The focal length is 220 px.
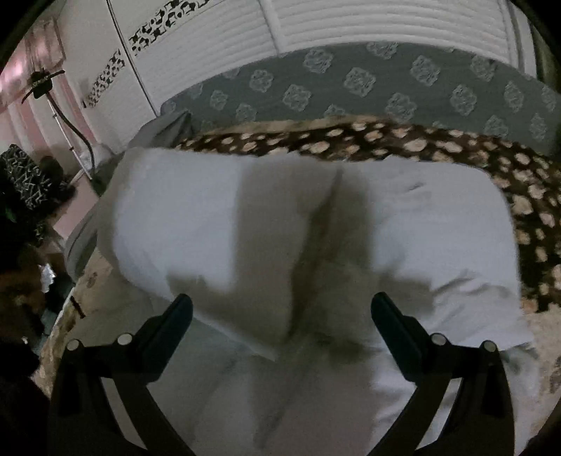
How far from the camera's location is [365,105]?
0.44 metres

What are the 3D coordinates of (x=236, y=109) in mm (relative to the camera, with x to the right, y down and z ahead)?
(-140, -379, 590)

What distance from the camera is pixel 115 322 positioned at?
0.24 metres

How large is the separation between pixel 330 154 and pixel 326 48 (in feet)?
1.03

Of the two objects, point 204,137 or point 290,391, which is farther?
point 204,137

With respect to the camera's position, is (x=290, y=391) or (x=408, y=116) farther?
(x=408, y=116)

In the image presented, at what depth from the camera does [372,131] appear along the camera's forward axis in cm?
40.2

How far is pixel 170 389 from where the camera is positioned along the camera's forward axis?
0.16 m

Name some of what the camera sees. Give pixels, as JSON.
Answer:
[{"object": "white garment", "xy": [421, 228]}]

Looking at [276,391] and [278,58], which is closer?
[276,391]

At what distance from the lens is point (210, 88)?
584 mm

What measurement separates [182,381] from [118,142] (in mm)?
1933

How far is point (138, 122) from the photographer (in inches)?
43.65

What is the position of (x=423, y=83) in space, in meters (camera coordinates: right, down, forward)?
(0.338, -0.348, 0.335)

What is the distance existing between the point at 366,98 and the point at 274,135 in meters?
0.26

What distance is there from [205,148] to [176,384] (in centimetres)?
56.7

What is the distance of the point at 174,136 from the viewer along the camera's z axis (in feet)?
2.00

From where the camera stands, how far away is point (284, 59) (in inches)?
17.75
